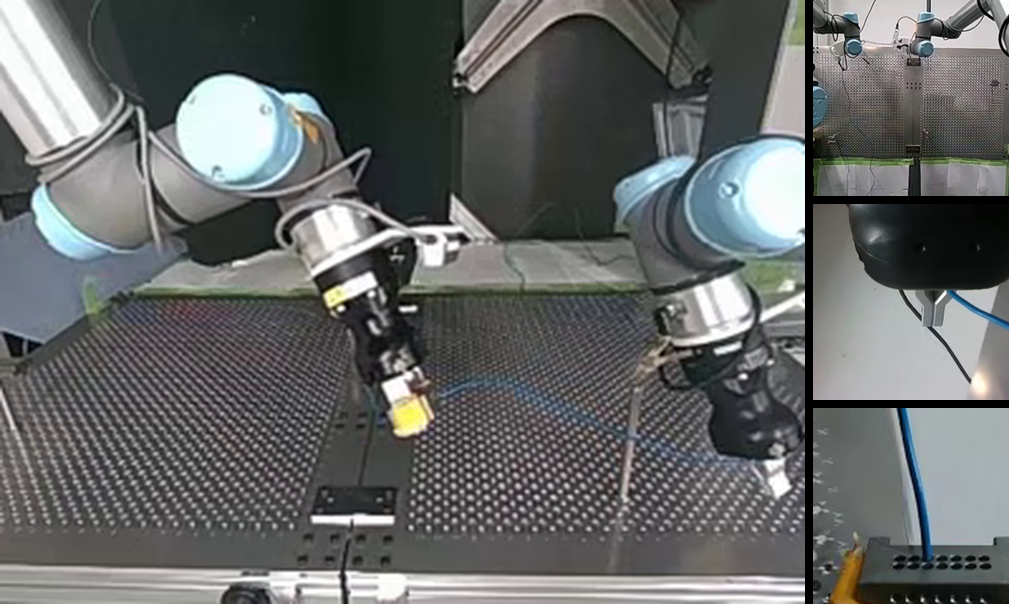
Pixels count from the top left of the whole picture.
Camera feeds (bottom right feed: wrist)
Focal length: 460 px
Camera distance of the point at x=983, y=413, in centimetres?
35.4 centimetres
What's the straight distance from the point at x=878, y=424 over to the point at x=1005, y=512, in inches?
4.6 inches
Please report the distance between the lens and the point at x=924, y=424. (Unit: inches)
13.5 inches
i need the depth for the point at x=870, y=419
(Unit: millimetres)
324 millimetres
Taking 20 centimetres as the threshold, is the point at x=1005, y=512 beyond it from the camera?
Yep
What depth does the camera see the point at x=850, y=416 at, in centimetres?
32.1 centimetres
